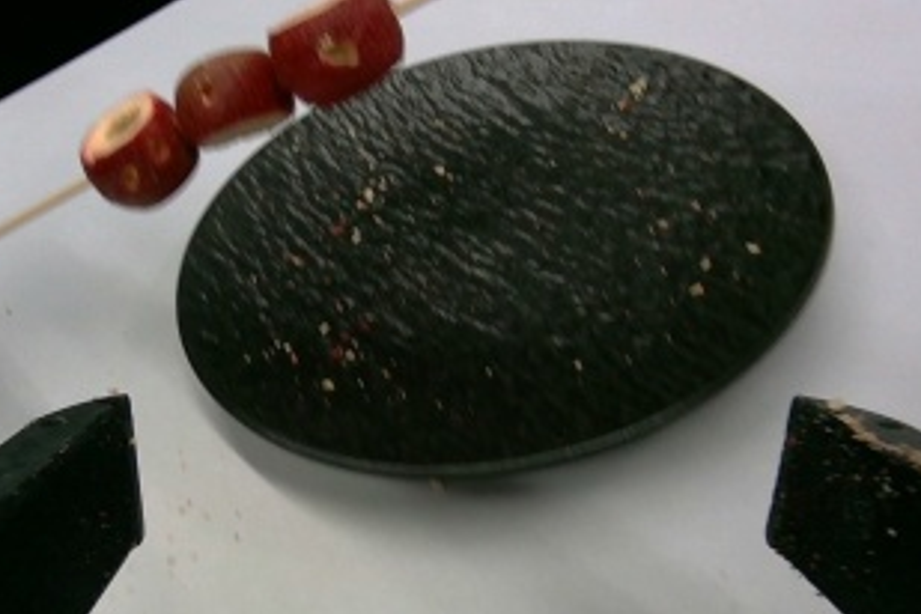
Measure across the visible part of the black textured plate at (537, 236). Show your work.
Actual span ≈ 19.9 cm
Edges: (179, 313), (829, 204)
Span in the image = sqrt((829 - 179)^2 + (313 - 204)^2) = 659 px
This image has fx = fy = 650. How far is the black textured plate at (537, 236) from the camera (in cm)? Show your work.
Distance from the camera = focal length * actual span / span in the image = 650 * 19.9 / 659 = 19.6 cm
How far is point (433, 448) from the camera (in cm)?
16.3
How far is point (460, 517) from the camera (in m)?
0.172
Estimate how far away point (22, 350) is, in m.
0.267
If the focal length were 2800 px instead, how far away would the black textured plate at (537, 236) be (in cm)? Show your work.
Distance from the camera = focal length * actual span / span in the image = 2800 * 19.9 / 659 = 84.6 cm
